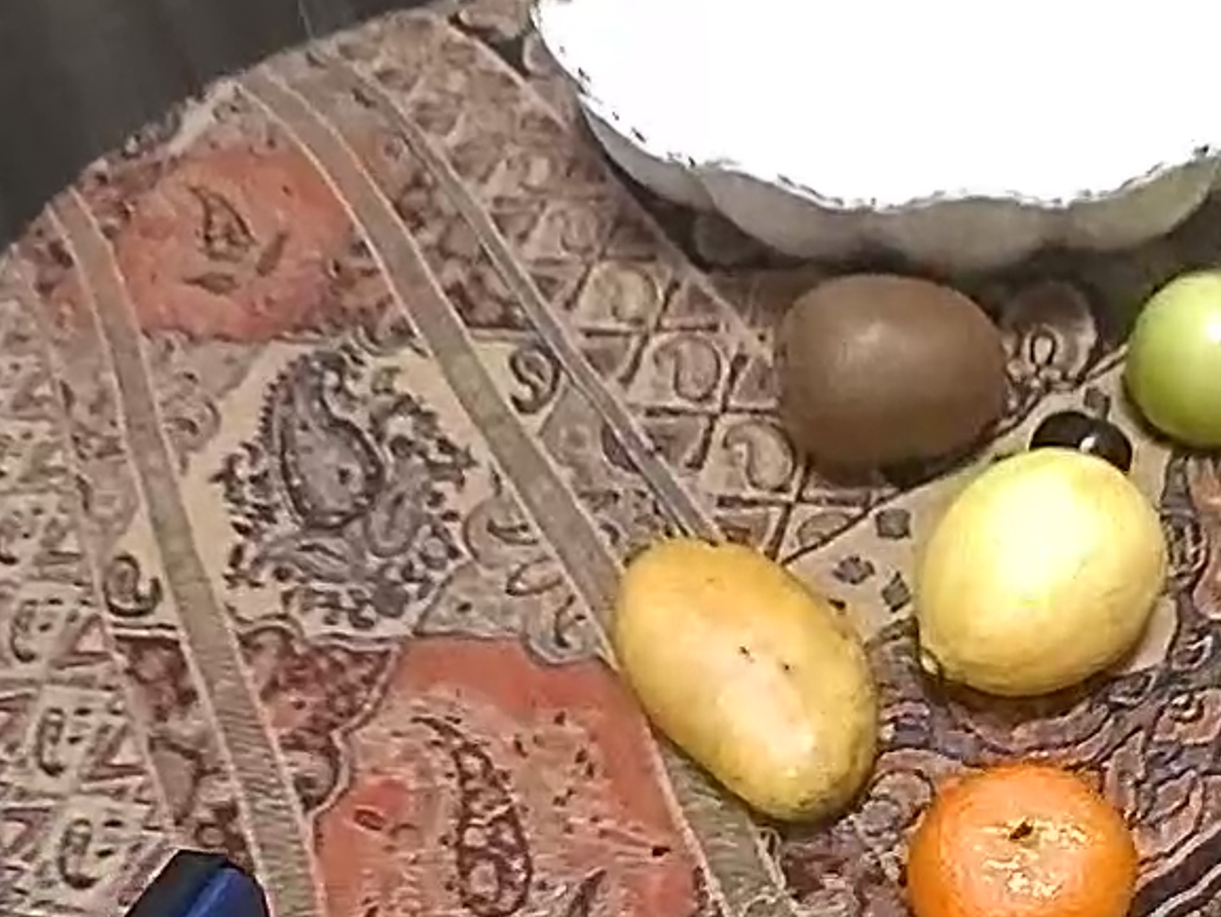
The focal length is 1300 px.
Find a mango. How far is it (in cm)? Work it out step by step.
Position in the image: (748, 677)
Edges: (633, 556), (865, 788)
Apparent size = sqrt((865 - 633)^2 + (788 - 556)^2) = 328 px
Physical size: about 7.7 cm
Distance from the camera = focal length * physical size / apparent size = 1300 * 7.7 / 328 = 30.5 cm
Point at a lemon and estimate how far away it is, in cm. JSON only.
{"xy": [1038, 571], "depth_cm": 28.4}
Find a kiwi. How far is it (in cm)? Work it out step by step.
Position in the image: (890, 370)
Edges: (778, 381), (1008, 372)
Apparent size = sqrt((1008 - 778)^2 + (381 - 372)^2) = 230 px
Physical size: about 6.2 cm
Distance from the camera = focal length * physical size / apparent size = 1300 * 6.2 / 230 = 35.0 cm
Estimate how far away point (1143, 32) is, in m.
0.484
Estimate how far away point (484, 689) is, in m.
0.323
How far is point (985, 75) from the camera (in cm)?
48.5
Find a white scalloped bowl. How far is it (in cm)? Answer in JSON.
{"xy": [938, 53], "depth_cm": 49.5}
